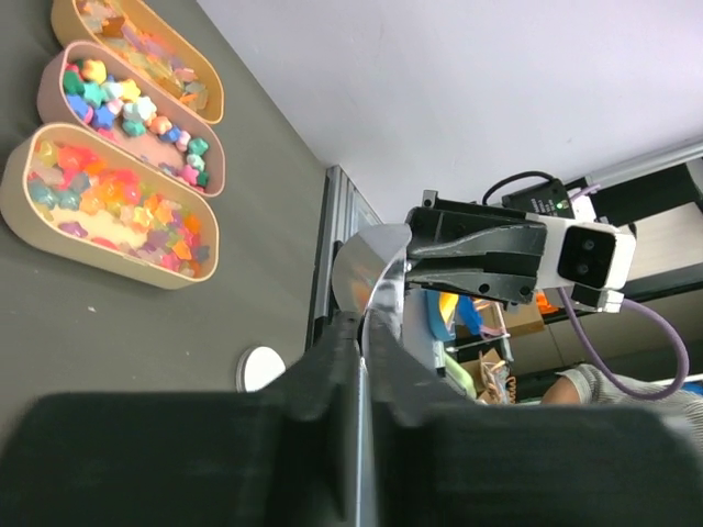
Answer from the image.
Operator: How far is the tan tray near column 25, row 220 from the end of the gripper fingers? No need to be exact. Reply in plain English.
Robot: Estimated at 12 inches.
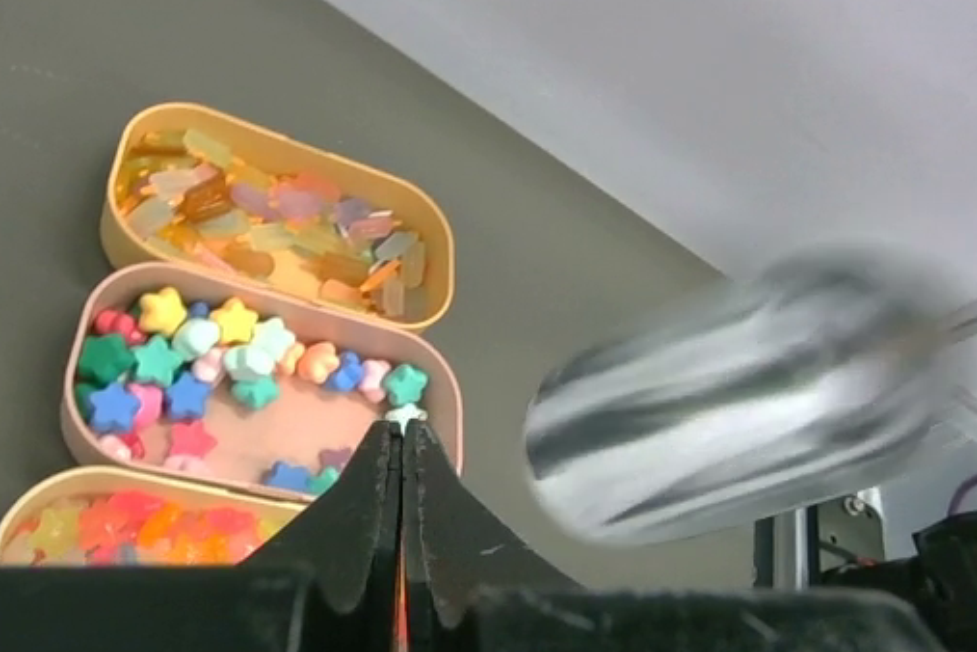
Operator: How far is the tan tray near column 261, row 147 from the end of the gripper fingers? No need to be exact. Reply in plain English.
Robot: Estimated at 12 inches.
